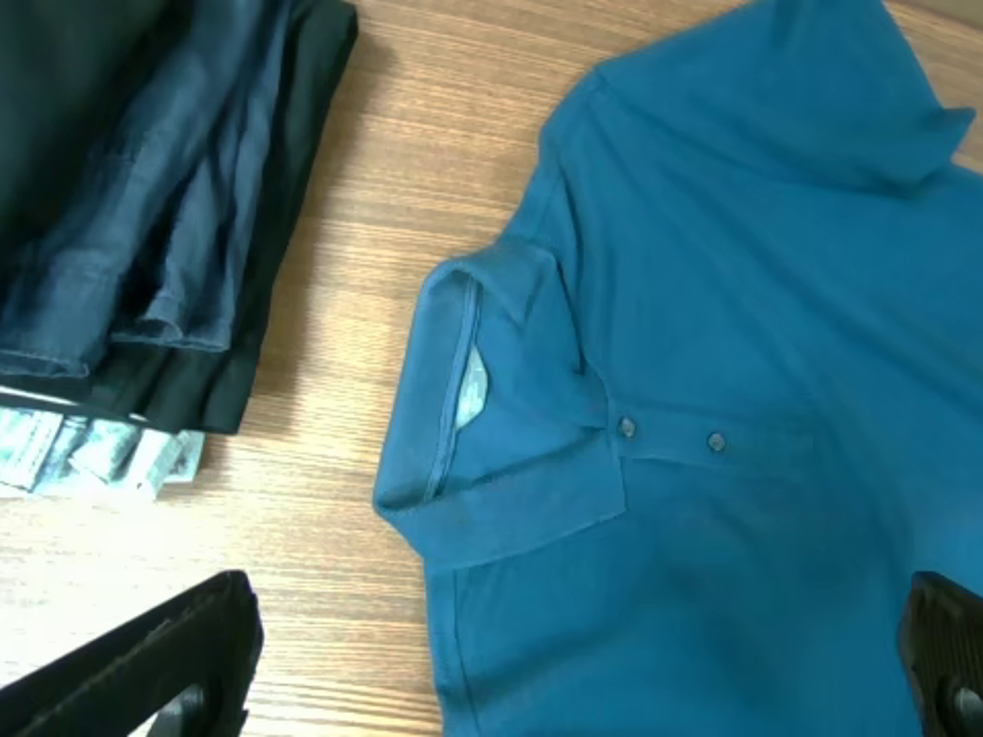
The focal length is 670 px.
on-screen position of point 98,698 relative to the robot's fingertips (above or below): below
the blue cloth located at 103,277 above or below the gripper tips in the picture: above
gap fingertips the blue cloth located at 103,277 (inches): 11.3
